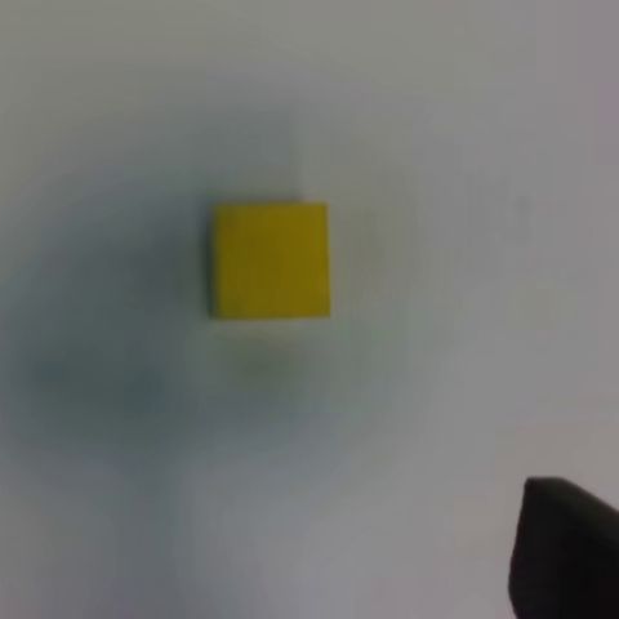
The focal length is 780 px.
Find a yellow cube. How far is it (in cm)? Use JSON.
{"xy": [271, 245], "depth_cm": 27.3}
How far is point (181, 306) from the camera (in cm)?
30.8
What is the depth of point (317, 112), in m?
0.318
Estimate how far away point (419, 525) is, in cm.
30.7
